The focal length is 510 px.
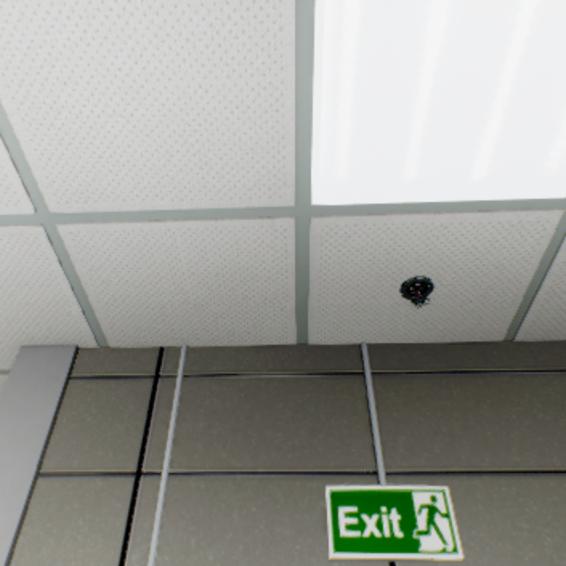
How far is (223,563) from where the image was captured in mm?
1802

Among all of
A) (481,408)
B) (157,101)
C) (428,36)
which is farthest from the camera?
(481,408)

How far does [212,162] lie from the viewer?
1842 millimetres

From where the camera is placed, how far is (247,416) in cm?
225

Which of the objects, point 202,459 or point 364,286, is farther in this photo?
point 364,286

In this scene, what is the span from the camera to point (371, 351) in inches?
98.6

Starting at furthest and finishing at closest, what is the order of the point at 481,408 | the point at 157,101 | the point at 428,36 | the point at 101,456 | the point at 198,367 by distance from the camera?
the point at 198,367
the point at 481,408
the point at 101,456
the point at 157,101
the point at 428,36

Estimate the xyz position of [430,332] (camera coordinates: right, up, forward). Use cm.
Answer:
(71, -25, 249)

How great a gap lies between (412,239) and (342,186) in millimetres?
390

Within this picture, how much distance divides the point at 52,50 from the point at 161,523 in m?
1.68

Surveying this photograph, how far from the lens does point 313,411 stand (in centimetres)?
227

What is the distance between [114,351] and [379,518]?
1.48 m

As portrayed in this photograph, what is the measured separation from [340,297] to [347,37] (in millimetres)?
1077

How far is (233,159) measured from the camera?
1.84m

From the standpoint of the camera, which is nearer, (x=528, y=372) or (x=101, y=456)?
(x=101, y=456)

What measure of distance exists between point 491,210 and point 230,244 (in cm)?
101

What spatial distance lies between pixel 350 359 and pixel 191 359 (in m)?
0.78

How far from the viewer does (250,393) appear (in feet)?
7.68

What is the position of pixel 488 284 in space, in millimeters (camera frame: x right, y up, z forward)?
(884, -20, 2268)

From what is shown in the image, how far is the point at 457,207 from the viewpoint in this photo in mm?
2004

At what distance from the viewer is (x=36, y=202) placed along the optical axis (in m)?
1.96

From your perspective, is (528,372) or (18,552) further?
(528,372)

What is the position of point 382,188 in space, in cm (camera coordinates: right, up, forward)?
(36, 33, 193)
